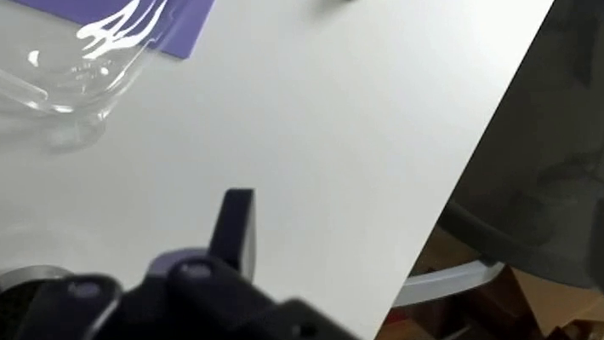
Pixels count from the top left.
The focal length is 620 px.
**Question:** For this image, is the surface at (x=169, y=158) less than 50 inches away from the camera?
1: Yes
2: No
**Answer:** 1: Yes

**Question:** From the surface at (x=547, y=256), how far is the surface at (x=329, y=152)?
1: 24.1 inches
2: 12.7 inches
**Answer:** 1: 24.1 inches

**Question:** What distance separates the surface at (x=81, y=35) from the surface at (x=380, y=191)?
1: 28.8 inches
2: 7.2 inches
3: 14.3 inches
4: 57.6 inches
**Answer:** 3: 14.3 inches

